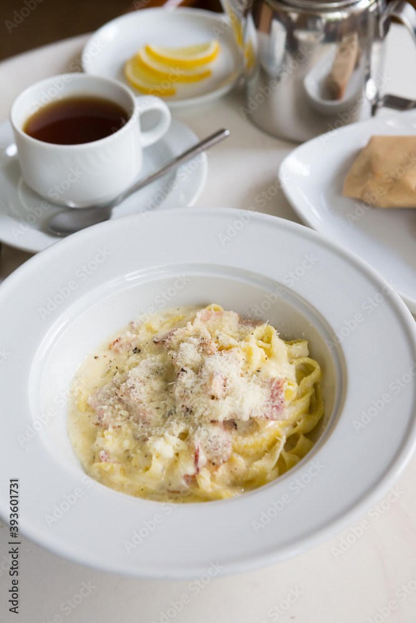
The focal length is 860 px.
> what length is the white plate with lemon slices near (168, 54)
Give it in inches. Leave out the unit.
5.2
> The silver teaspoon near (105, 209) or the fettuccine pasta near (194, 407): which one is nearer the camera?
fettuccine pasta
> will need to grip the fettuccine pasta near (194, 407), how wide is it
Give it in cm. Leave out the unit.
14.4
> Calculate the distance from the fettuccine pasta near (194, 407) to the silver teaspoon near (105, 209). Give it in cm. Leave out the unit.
19.2
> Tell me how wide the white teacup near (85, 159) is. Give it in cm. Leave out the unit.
10.8
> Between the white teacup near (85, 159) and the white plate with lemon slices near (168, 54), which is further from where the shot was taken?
white plate with lemon slices
